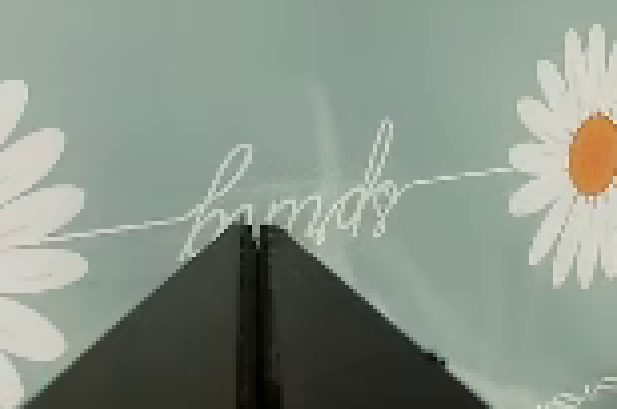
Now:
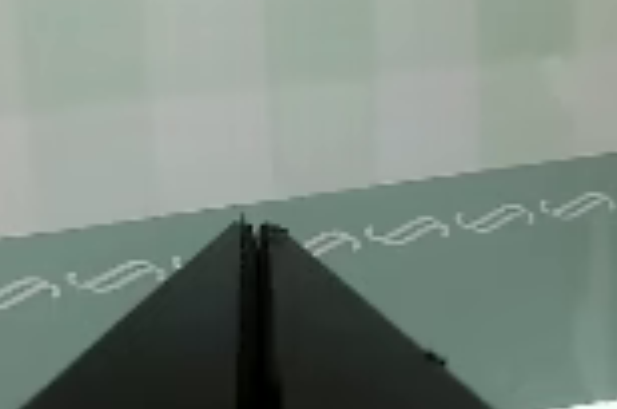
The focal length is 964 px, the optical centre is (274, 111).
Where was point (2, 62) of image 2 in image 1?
out of view
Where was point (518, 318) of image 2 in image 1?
out of view
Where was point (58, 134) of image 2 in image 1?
out of view
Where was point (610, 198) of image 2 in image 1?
out of view
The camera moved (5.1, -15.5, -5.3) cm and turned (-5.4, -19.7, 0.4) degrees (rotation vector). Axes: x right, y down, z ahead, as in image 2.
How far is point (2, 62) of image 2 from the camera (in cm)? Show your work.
In image 1: out of view, so can't triangulate
Estimated depth ≈ 30.0 cm
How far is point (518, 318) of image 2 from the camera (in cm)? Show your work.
In image 1: out of view, so can't triangulate
Estimated depth ≈ 36.6 cm
